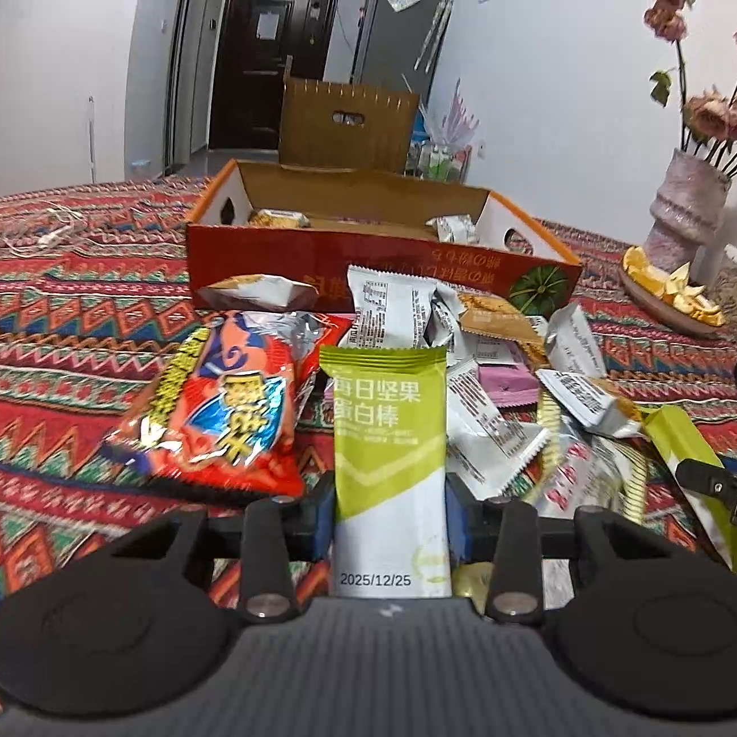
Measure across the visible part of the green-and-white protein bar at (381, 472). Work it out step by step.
True size ≈ 3.9 cm
Endpoints: (335, 473), (445, 471)
Size in the image = sqrt((445 - 335)^2 + (473 - 471)^2) = 110 px
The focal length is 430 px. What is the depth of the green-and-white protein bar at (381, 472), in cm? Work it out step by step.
Depth = focal length * true size / size in the image = 430 * 3.9 / 110 = 15.2 cm
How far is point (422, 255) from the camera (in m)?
0.304
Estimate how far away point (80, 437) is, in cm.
18.8
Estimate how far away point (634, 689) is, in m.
0.036
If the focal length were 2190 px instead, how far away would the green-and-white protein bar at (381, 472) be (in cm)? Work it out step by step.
Depth = focal length * true size / size in the image = 2190 * 3.9 / 110 = 77.6 cm
